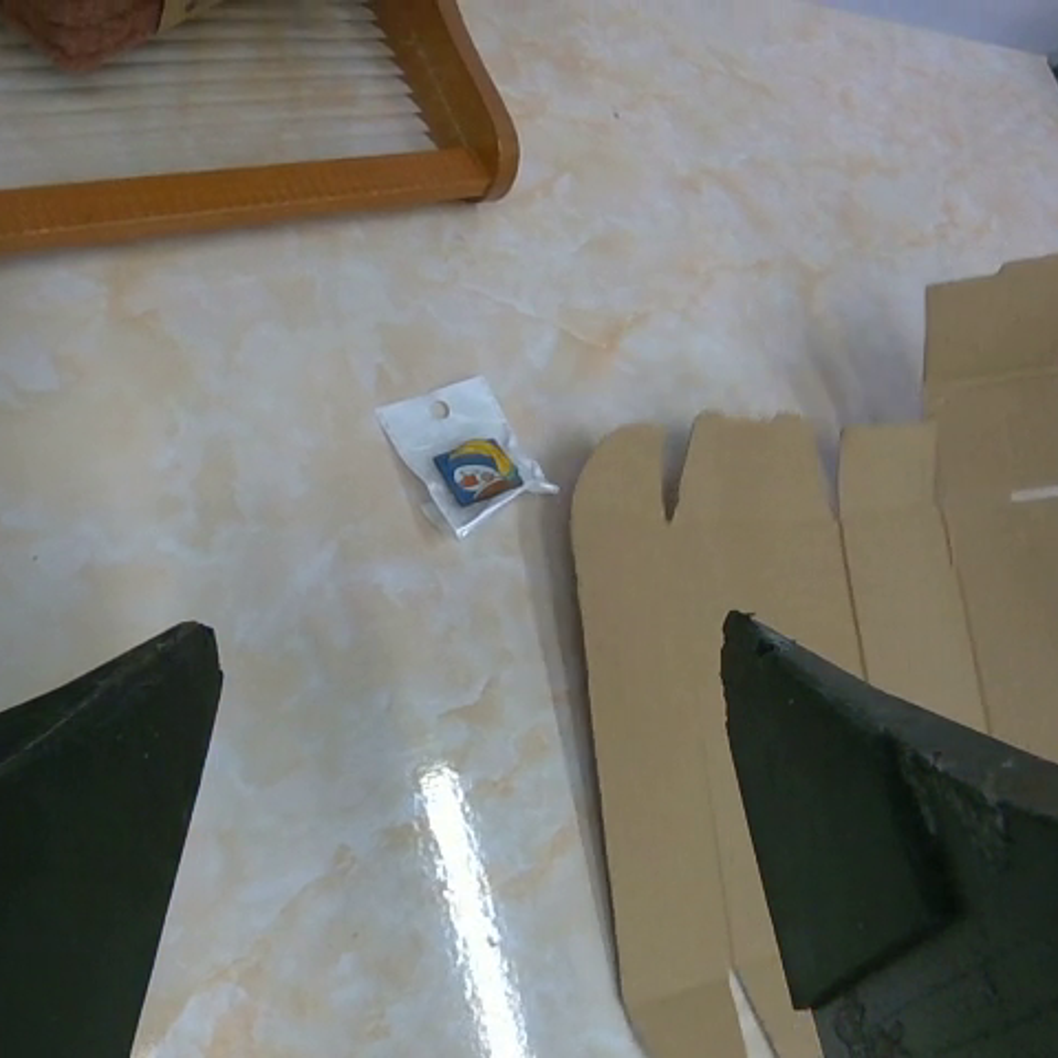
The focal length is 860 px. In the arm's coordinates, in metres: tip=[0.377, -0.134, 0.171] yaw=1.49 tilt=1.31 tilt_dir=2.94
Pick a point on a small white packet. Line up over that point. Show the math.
Small white packet: pixel (450, 435)
Going straight down, the gripper lands at: (279, 763)
Gap right in the picture ≈ 0.055 m
Gap up in the picture ≈ 0.130 m
Picture right, in the arm's axes = (cos(yaw), sin(yaw)) = (cos(1.49), sin(1.49)) = (0.081, 0.997)
Picture up, in the arm's axes = (-sin(yaw), cos(yaw)) = (-0.997, 0.081)
Move = gap right × picture right + gap up × picture up = 0.055 × (0.081, 0.997) + 0.130 × (-0.997, 0.081) = (-0.125, 0.065) m
New position = tip + move = (0.377, -0.134) + (-0.125, 0.065) = (0.252, -0.069) m
Length of the move = √((-0.125)² + 0.065²) = 0.141 m
Lined up already (within 0.02 m)? 0.141 ≥ 0.02, so no
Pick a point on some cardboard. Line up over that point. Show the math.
Cardboard: pixel (979, 583)
Going straight down, the gripper lands at: (279, 763)
Gap right in the picture ≈ 0.302 m
Gap up in the picture ≈ 0.093 m
Picture right, in the arm's axes = (cos(yaw), sin(yaw)) = (cos(1.49), sin(1.49)) = (0.081, 0.997)
Picture up, in the arm's axes = (-sin(yaw), cos(yaw)) = (-0.997, 0.081)
Move = gap right × picture right + gap up × picture up = 0.302 × (0.081, 0.997) + 0.093 × (-0.997, 0.081) = (-0.068, 0.309) m
New position = tip + move = (0.377, -0.134) + (-0.068, 0.309) = (0.309, 0.175) m
Length of the move = √((-0.068)² + 0.309²) = 0.316 m
Lined up already (within 0.02 m)? 0.316 ≥ 0.02, so no
